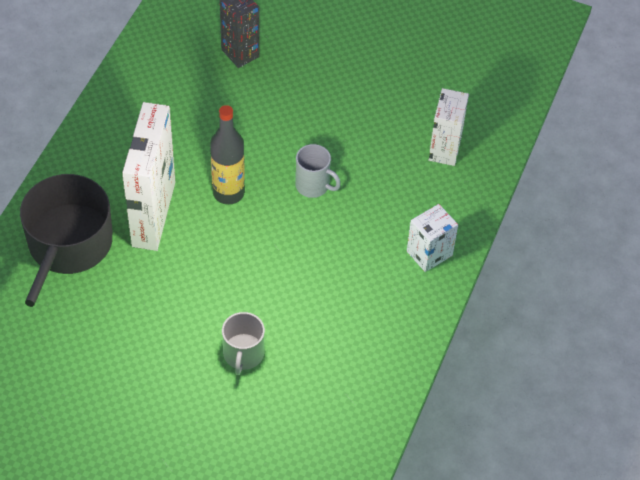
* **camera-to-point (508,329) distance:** 421cm
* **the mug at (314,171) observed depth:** 352cm
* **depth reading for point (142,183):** 330cm
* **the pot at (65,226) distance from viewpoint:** 353cm
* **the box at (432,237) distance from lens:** 340cm
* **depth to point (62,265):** 344cm
